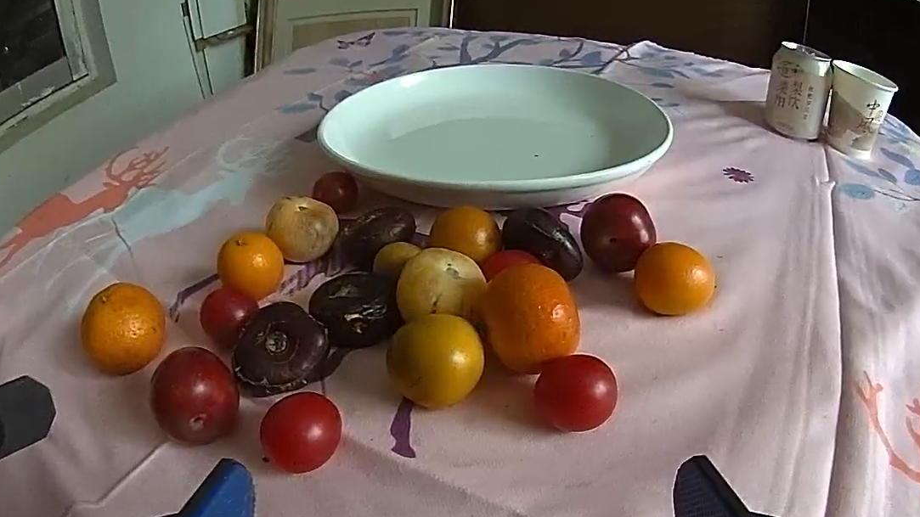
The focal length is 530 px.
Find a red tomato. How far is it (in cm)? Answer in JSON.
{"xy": [578, 390], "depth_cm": 18.6}
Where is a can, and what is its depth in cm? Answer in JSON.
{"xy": [799, 79], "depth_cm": 38.1}
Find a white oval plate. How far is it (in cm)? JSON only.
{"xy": [497, 133], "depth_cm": 39.6}
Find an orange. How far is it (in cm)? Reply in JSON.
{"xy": [124, 317], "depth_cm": 21.0}
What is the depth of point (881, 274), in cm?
25.6
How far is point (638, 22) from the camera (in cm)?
105.5
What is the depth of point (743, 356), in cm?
22.0
